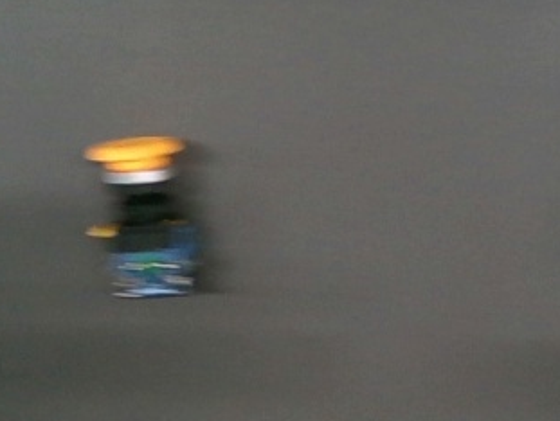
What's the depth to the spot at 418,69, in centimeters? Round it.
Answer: That's 35 centimeters.
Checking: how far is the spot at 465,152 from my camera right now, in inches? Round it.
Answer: It's roughly 14 inches from the lens.
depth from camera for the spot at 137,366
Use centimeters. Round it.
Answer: Around 40 centimeters.
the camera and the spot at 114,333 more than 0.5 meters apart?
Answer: No.
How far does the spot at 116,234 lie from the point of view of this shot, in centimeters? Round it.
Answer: Maybe 35 centimeters.
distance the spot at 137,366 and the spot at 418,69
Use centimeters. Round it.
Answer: Looks like 22 centimeters.
